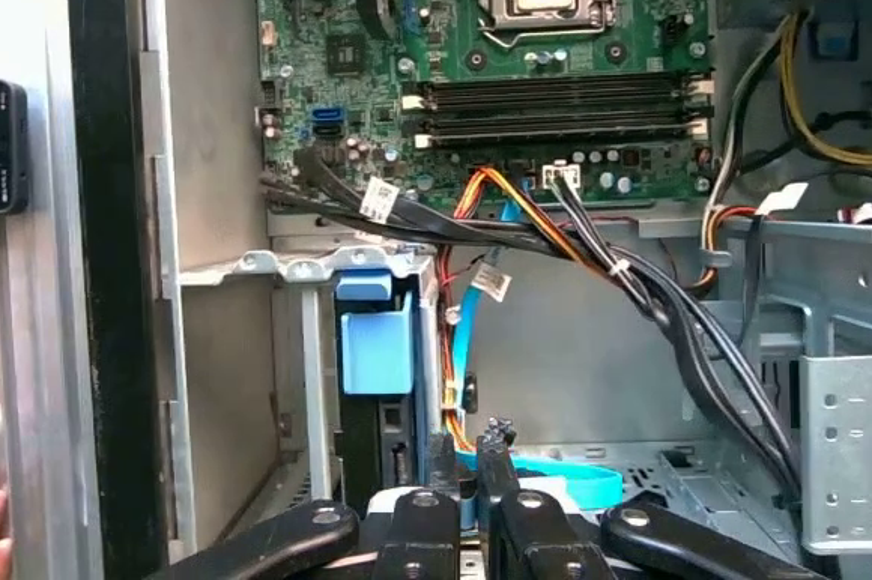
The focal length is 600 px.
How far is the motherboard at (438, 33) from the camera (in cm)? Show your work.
Real span ≈ 24.4 cm
Edge pixels: (260, 33), (711, 33)
Span in the image = 711 - 260 = 451 px
Depth = focal length * real span / span in the image = 600 * 24.4 / 451 = 32.5 cm
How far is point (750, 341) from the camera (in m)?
0.260
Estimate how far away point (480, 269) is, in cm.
28.8
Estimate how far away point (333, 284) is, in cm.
19.6
